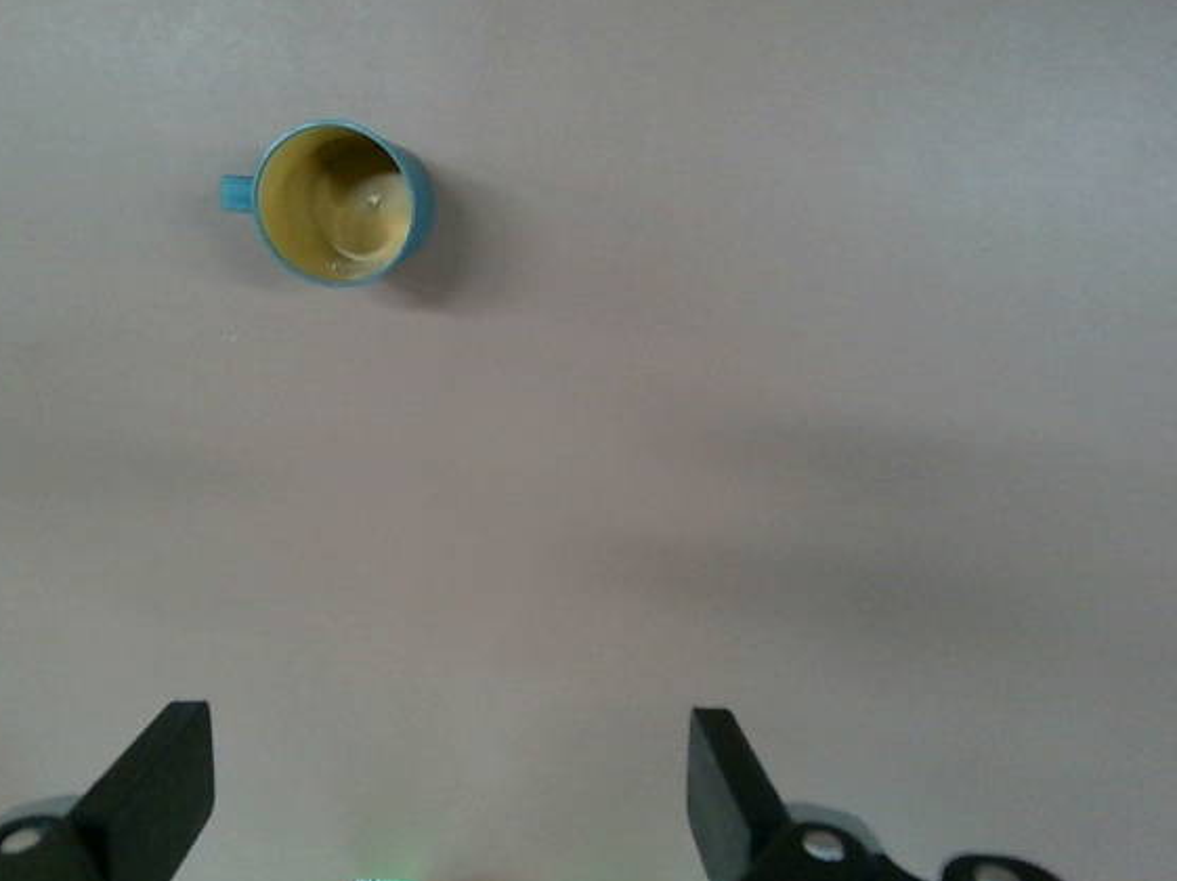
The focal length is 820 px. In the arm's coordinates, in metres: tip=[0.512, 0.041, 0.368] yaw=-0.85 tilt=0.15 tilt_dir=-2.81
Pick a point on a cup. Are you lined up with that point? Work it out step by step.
Cup: pixel (340, 200)
Going straight down, the gripper lands at: (520, 378)
Error right in the picture: about -0.111 m
Error up in the picture: about 0.112 m
Picture right, in the arm's axes = (cos(yaw), sin(yaw)) = (cos(-0.85), sin(-0.85)) = (0.660, -0.751)
Picture up, in the arm's axes = (-sin(yaw), cos(yaw)) = (0.751, 0.660)
Move = error right * picture right + error up * picture up = -0.111 * (0.660, -0.751) + 0.112 * (0.751, 0.660) = (0.011, 0.157) m
New position = tip + move = (0.512, 0.041) + (0.011, 0.157) = (0.523, 0.198) m
Length of the move = sqrt(0.011^2 + 0.157^2) = 0.157 m
Lined up (within 0.02 m)? 0.157 >= 0.02, so no
